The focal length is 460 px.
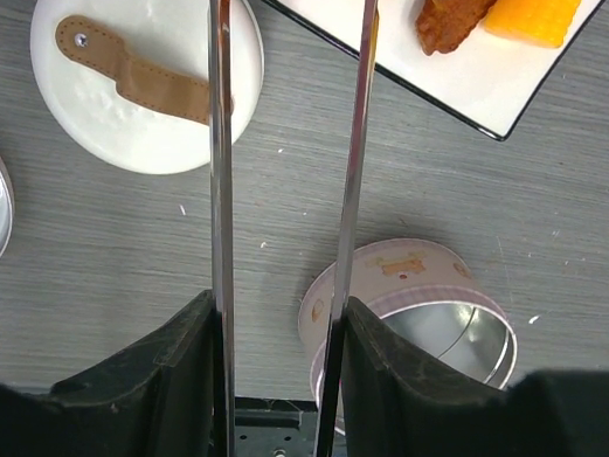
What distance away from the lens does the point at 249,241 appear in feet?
0.97

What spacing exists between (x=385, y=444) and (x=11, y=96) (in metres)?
0.25

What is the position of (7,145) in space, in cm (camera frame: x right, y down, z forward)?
(-16.0, -4.5, 24.0)

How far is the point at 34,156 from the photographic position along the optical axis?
9.65 inches

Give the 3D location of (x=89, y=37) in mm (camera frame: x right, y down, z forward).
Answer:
(-94, -83, 197)

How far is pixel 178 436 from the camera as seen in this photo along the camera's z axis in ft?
0.27

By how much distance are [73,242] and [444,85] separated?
0.23 meters

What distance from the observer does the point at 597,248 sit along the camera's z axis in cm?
34.9

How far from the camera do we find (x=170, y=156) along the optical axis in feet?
0.77

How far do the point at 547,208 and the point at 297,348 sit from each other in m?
0.21

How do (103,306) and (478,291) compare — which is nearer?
(478,291)

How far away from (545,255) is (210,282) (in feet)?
0.80

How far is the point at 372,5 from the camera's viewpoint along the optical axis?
21.6 cm

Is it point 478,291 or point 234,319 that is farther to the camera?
point 234,319

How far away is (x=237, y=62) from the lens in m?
0.22

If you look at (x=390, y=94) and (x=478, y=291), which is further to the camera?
(x=478, y=291)

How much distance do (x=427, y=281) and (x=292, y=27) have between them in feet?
0.52

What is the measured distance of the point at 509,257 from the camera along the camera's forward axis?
340mm

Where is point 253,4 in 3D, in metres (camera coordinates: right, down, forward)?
(-0.025, -0.109, 0.227)

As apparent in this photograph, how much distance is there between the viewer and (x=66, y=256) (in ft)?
0.92

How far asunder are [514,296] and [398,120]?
0.603ft

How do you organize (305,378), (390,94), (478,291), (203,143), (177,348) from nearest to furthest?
(177,348), (203,143), (390,94), (478,291), (305,378)

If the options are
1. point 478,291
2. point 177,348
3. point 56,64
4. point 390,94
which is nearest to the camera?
point 177,348
